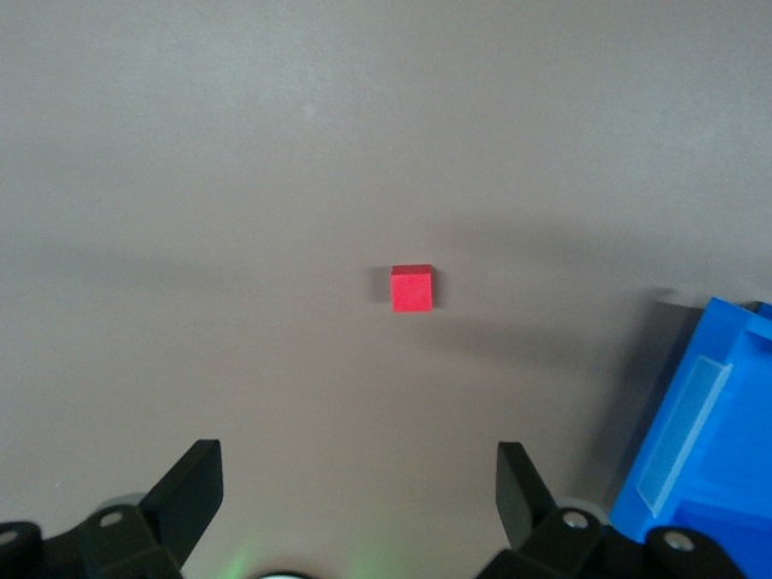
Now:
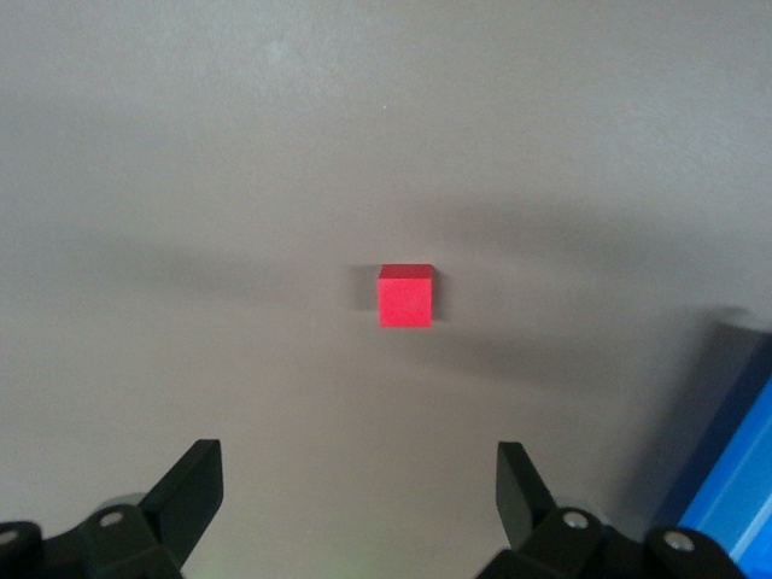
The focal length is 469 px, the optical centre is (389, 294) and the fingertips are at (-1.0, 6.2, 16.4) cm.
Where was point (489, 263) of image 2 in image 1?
[476, 262]
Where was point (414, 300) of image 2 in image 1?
[418, 292]
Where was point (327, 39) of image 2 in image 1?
[347, 100]
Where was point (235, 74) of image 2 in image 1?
[279, 127]
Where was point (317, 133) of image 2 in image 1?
[340, 168]
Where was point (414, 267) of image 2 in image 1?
[417, 266]
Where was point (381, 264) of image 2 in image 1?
[391, 266]
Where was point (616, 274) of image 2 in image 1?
[576, 267]
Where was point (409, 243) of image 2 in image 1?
[413, 248]
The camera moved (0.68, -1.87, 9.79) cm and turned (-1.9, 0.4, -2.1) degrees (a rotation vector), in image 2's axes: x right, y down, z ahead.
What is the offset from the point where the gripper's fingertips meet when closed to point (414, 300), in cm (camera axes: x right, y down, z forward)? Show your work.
Match in image 1: (418, 292)
Lens distortion: small
With the camera's turn undone = (418, 292) rotated by (1.9, -0.4, 2.1) degrees = (415, 277)
Parallax in y = 277 − 300 = -23 px
Pixels from centre = 277 − 294 = -17 px
Depth = (focal length × move down − pixels from centre × move ahead) / parallax = (469 × (-1.87) − (-17) × 9.79) / (-23) = (-877.03 − (-166.43)) / (-23) = -710.6 / (-23) = 30.9 cm
Right of the camera = (x − centre x) × depth / focal length = (414 − 389) × 30.9 / 469 = 1.6 cm
Down from the camera = (y − centre y) × depth / focal length = (300 − 294) × 30.9 / 469 = 0.4 cm
Offset = (right, down, depth) − fingertips = (1.6, 0.4, 30.9) − (-1.0, 6.2, 16.4) = (2.6, -5.8, 14.5) cm
Between the fingers? no
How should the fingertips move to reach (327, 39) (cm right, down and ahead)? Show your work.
Match in image 1: (347, 100)
Lens distortion: small
With the camera's turn undone = (347, 100) rotated by (1.9, -0.4, 2.1) degrees = (351, 80)
Parallax in y = 80 − 39 = 41 px
Pixels from centre = 80 − 294 = -214 px
Depth = (focal length × move down − pixels from centre × move ahead) / parallax = (469 × (-1.87) − (-214) × 9.79) / 41 = (-877.03 − (-2095.06)) / 41 = 1218.03 / 41 = 29.7 cm
Right of the camera ≈ -4.0 cm
Down from the camera ≈ -16.3 cm
Offset = (right, down, depth) − fingertips = (-4.0, -16.3, 29.7) − (-1.0, 6.2, 16.4) = (-3.0, -22.5, 13.3) cm
Between the fingers? no
